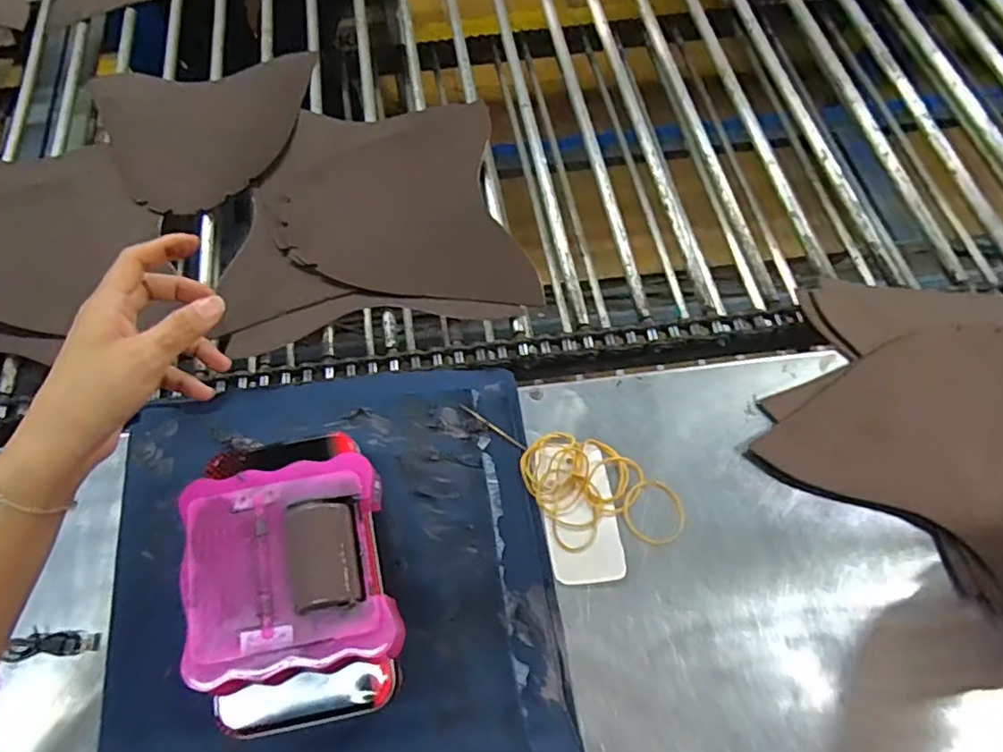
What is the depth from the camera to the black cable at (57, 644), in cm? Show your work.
Opposite edges: (6, 648), (101, 638)
Actual size across the view ~ 6.6 cm
Apparent size = sqrt((101 - 6)**2 + (648 - 638)**2) = 96 px
Focal length ~ 620 px
Depth = focal length * actual size / apparent size = 620 * 6.6 / 96 = 42.6 cm
